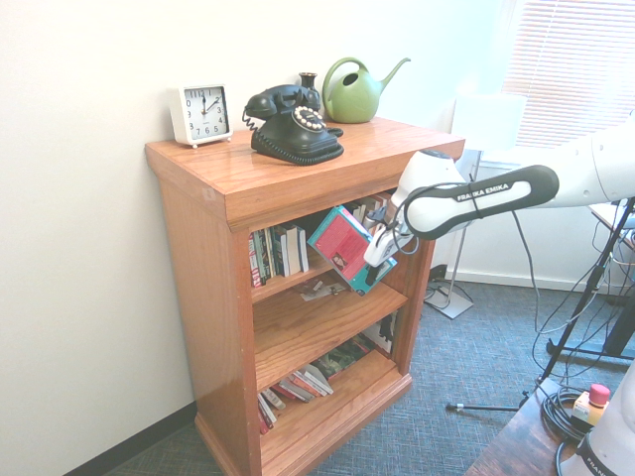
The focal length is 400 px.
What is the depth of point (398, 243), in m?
0.895
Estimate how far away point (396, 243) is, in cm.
88.8
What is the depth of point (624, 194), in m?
0.586
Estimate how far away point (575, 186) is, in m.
0.597
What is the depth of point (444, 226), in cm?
69.9
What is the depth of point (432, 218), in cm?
70.4
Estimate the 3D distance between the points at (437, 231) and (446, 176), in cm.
14.1
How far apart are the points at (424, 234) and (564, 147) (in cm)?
25.3
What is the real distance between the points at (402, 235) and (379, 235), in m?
0.070
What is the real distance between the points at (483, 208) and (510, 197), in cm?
4.4
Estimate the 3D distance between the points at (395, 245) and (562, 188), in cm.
35.5
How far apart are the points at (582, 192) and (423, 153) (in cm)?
29.0
